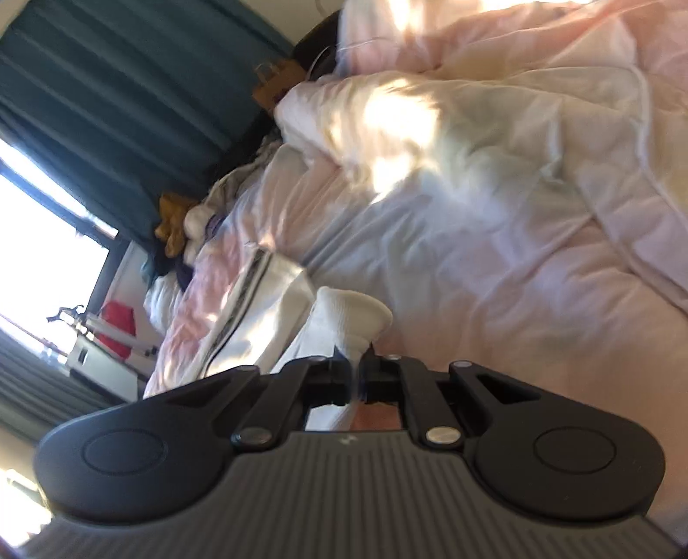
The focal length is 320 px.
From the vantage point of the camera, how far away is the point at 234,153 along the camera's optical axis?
139.7 centimetres

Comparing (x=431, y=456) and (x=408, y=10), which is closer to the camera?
(x=431, y=456)

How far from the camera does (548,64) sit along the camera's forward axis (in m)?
0.238

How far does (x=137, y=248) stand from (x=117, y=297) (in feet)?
0.999

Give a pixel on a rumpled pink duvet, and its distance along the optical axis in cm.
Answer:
(497, 149), 23.3 cm

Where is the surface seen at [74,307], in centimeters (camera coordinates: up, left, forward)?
(-13.6, 120.5, 106.9)

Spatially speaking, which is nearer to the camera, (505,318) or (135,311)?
(505,318)

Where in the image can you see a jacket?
(353, 318)

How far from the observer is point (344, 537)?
0.115ft

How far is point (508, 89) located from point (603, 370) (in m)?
0.254

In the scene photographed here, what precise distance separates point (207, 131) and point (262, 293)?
1.369 metres

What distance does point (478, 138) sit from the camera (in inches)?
9.58

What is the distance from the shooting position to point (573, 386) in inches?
5.87

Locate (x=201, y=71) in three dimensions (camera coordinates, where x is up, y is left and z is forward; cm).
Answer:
(107.9, 75.5, 131.7)

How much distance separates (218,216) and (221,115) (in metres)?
0.720

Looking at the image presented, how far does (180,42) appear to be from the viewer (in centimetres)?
119.1

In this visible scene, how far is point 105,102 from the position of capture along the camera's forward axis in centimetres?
111.8

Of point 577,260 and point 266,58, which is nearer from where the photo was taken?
point 577,260

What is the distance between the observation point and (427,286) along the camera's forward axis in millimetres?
282
